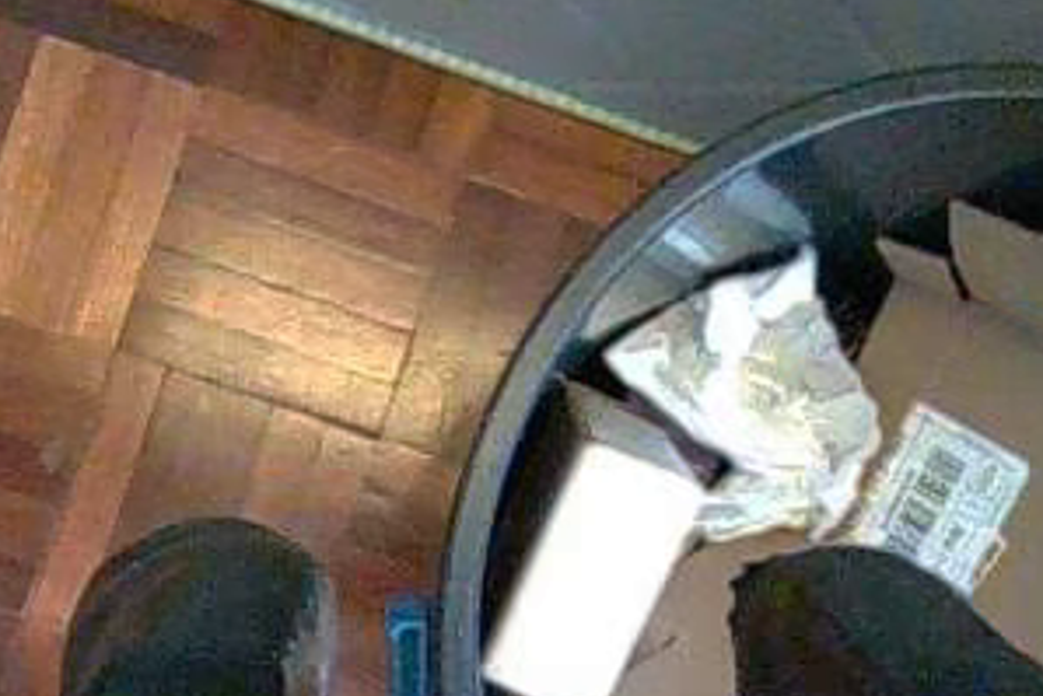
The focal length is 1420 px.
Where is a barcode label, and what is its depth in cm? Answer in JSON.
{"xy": [946, 487], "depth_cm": 44.9}
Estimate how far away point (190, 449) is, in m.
0.61
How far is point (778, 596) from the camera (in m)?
0.10
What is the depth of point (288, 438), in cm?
61.2
